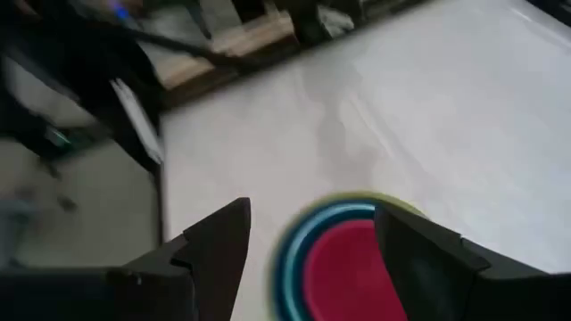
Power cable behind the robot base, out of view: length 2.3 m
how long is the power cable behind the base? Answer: 2.3 m
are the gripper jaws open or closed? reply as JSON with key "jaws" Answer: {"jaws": "open"}
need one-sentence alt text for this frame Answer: A dark two-fingered gripper over colourful round dishes on a white table, with a blurry, cluttered background.
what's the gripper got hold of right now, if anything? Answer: It doesn't look like it's holding anything; the fingers are apart, with one overlapping the red round item in view.
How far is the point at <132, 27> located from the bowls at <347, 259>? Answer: Roughly 0.49 m.
